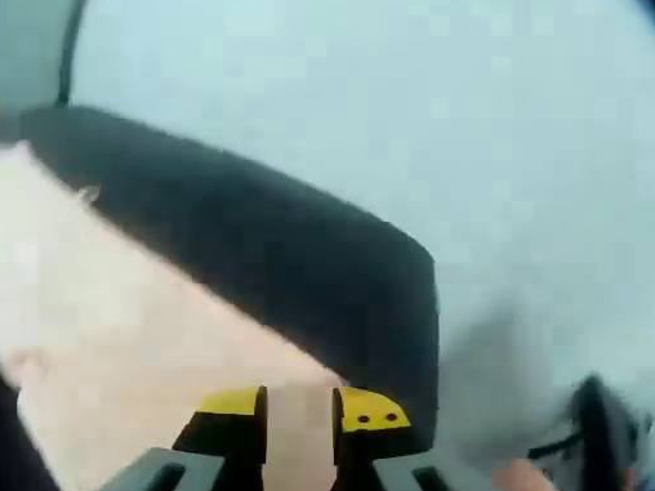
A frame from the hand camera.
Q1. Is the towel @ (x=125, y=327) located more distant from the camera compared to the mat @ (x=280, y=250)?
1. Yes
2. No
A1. 2

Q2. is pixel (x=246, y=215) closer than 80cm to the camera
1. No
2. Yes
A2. 2

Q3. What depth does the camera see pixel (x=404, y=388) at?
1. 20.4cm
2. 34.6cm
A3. 1

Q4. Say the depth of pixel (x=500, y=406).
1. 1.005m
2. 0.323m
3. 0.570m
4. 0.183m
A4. 3

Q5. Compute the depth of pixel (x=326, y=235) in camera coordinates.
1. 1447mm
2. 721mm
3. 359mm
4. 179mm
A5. 3

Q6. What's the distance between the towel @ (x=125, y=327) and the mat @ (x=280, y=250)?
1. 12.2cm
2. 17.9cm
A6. 2

